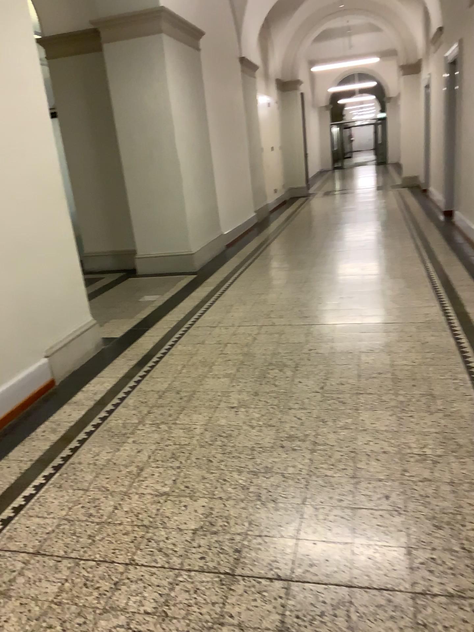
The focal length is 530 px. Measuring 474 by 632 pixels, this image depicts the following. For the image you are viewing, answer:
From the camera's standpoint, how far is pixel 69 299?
384 centimetres

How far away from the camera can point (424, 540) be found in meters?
1.88

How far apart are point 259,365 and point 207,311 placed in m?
1.41

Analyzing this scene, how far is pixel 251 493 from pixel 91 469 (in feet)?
2.72

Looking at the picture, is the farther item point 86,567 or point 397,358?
point 397,358

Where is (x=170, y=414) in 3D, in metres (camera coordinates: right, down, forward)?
(-0.38, 0.61, 3.02)

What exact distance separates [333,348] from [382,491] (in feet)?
5.27

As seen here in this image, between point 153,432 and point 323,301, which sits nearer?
point 153,432

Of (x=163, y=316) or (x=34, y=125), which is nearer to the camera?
(x=34, y=125)

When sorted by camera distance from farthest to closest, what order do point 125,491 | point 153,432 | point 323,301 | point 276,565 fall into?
1. point 323,301
2. point 153,432
3. point 125,491
4. point 276,565

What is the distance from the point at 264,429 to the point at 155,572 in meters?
1.02

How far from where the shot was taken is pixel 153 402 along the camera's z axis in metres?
3.20

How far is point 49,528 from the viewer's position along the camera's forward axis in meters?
2.17

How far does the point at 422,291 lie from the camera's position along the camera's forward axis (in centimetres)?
470

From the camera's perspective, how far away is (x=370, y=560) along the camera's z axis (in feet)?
5.96

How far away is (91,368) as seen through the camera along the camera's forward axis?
3.82 meters

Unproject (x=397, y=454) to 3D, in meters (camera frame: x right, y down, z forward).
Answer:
(0.74, 0.66, 2.40)

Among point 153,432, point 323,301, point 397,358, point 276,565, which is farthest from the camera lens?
point 323,301

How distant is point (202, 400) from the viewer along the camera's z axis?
316 cm

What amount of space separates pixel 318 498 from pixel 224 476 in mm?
450

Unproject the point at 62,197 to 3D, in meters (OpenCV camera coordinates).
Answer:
(-1.25, -0.80, 3.77)

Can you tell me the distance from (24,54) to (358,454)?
307cm

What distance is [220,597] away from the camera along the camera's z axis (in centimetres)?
175
